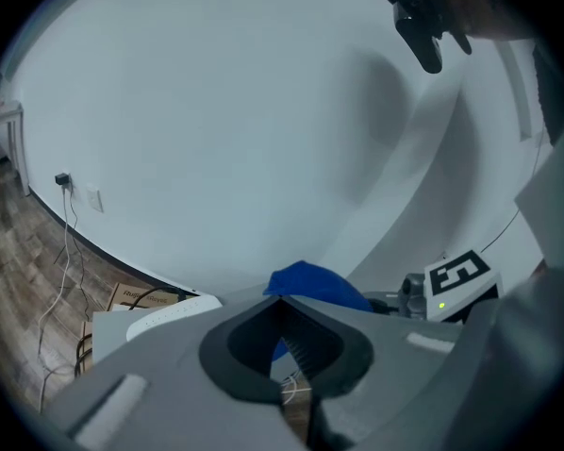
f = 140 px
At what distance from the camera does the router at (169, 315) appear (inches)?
Estimated at 6.9 in.

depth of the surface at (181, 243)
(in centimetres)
37.3 cm from the camera.

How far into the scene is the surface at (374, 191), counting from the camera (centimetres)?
29.4 cm.

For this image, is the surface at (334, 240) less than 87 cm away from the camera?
yes

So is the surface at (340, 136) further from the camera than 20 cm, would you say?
yes

